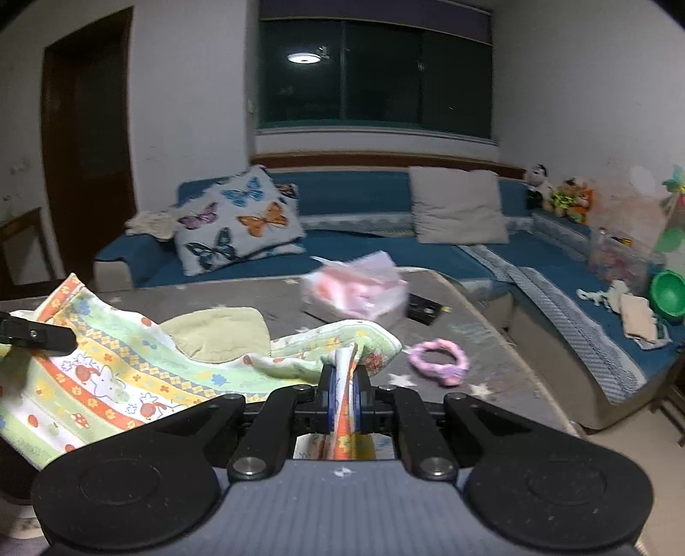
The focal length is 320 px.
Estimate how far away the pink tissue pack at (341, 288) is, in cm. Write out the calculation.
True size ≈ 14.5 cm
Opposite edges: (301, 292), (407, 283)
Size in the image = sqrt((407 - 301)^2 + (292 - 283)^2) = 106 px
Depth = focal length * true size / size in the image = 320 * 14.5 / 106 = 43.8 cm
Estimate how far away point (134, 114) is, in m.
1.46
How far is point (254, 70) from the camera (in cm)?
180.4
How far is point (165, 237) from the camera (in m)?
1.39
